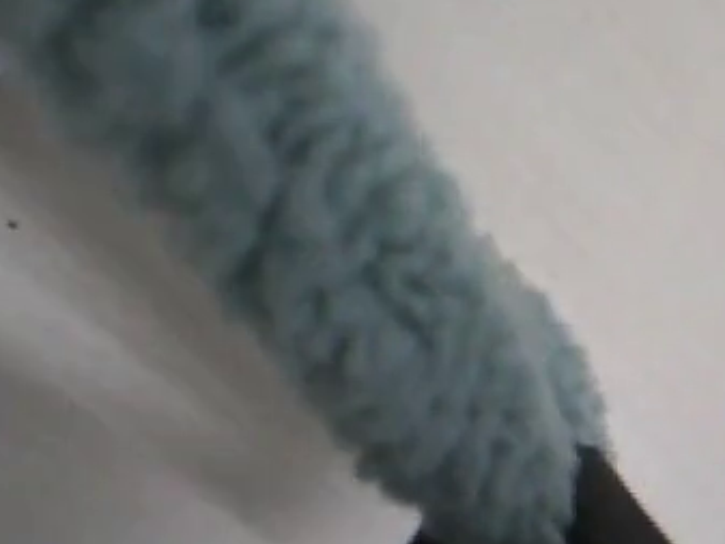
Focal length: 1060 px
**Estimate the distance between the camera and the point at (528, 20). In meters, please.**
As far as I can tell, the point at (528, 20) is 0.188 metres from the camera.

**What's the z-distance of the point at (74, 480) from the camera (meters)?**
The point at (74, 480) lies at roughly 0.167 metres from the camera.

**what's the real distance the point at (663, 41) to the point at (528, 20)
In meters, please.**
A straight line from the point at (663, 41) to the point at (528, 20) would be 0.030 metres long.

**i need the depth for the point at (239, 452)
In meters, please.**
The point at (239, 452) lies at roughly 0.176 metres from the camera.

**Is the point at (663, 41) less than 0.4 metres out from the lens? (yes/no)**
Yes.

